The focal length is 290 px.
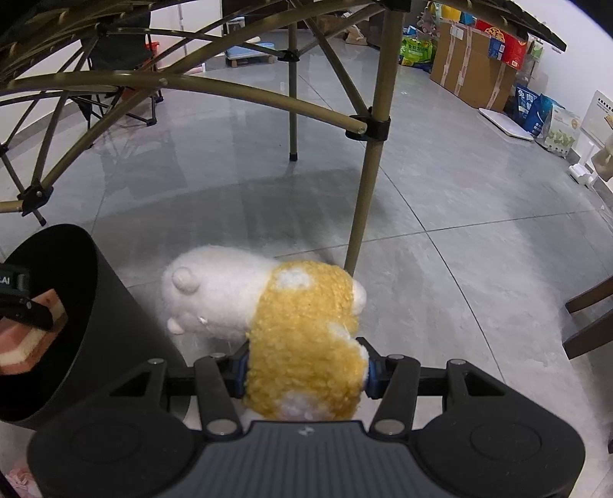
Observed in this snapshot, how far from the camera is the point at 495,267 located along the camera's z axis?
0.562 m

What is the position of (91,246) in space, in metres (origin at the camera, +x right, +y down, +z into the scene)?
(-0.218, -0.031, 0.225)

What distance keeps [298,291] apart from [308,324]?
0.020 metres

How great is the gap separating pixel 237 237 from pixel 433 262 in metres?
0.410

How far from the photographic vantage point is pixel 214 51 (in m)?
0.168

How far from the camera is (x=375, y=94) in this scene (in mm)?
234

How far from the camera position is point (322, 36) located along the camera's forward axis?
0.305 metres

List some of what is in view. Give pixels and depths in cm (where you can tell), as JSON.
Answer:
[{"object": "bin", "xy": [100, 306], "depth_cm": 17.3}, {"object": "sponge", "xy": [27, 337]}]

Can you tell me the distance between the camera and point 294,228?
586 mm

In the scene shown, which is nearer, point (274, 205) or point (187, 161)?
point (274, 205)

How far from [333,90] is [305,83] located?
0.160 m

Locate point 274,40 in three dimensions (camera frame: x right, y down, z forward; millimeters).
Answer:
(-337, -2397, 2126)

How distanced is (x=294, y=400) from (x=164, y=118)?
1226 millimetres

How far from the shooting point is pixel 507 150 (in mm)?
961

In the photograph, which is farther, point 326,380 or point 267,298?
point 267,298

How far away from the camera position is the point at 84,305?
12.39 inches

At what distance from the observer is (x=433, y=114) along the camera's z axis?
1051 mm

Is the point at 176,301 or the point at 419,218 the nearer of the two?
the point at 176,301
